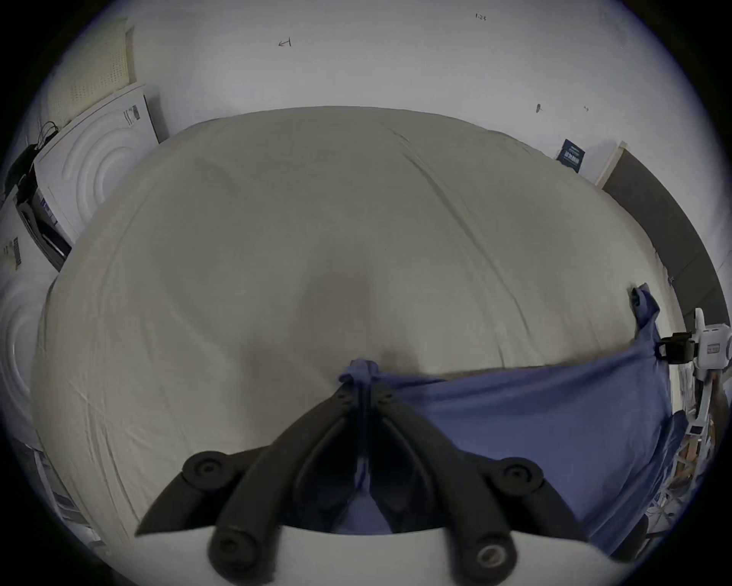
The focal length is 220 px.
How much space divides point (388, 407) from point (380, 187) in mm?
214

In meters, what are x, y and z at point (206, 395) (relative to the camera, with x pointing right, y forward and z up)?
(-0.102, 0.103, -0.065)

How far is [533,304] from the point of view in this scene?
155mm

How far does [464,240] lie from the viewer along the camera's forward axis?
18.5cm

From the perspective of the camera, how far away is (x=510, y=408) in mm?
116

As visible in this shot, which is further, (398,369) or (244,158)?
(244,158)

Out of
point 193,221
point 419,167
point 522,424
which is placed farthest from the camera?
point 419,167

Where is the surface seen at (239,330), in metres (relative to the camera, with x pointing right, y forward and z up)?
(-0.084, 0.128, -0.024)

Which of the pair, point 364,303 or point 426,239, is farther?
point 426,239

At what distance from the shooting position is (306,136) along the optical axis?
1.025 feet

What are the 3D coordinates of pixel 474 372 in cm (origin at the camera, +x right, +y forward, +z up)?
(7.1, 12.5, -5.1)

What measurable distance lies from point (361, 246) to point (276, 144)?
0.952ft

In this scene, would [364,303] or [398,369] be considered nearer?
[398,369]

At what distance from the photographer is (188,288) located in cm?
14.0

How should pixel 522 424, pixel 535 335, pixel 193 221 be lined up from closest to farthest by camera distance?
pixel 522 424 < pixel 535 335 < pixel 193 221

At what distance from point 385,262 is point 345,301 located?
45mm

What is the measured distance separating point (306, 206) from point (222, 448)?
20.9 cm

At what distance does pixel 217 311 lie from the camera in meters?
0.13

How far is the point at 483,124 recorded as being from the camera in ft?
1.92

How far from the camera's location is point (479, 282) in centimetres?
16.2

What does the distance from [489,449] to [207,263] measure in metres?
0.26

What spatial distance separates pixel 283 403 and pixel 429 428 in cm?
8.2

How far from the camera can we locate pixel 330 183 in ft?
0.72
